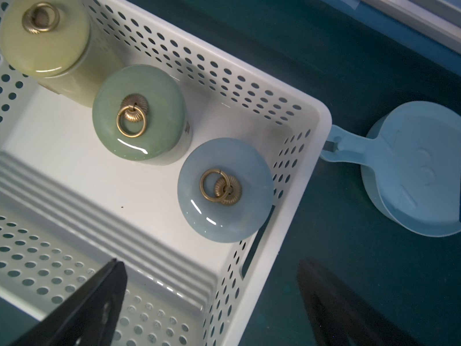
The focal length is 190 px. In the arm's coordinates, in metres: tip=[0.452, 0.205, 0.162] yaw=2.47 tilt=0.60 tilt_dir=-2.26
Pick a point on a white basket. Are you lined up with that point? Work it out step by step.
White basket: at (71, 207)
Spot straight below the gripper: (213, 243)
Offset right in the image ≈ -0.174 m
Offset up in the image ≈ 0.020 m
Image right, in the arm's axes = (cos(yaw), sin(yaw)) = (cos(2.47), sin(2.47)) = (-0.783, 0.622)
Image up, in the arm's axes = (-sin(yaw), cos(yaw)) = (-0.622, -0.783)
Move = offset right × image right + offset up × image up = -0.174 × (-0.783, 0.622) + 0.020 × (-0.622, -0.783) = (0.124, -0.124) m
Target = tip + move = (0.452, 0.205) + (0.124, -0.124) = (0.576, 0.081) m
Distance to move = √(0.124² + (-0.124)²) = 0.175 m
Lined up (within 0.02 m)? 0.175 ≥ 0.02, so no
